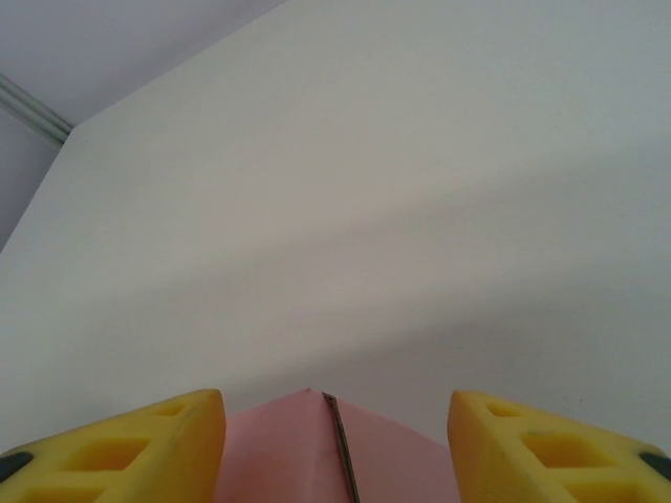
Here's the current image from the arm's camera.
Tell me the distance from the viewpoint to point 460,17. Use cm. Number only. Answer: 30.4
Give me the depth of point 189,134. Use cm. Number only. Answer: 44.4
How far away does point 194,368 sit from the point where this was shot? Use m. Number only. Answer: 0.266
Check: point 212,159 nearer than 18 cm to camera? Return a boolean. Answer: False
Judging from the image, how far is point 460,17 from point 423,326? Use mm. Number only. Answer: 241
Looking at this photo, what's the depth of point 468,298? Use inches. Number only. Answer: 7.7
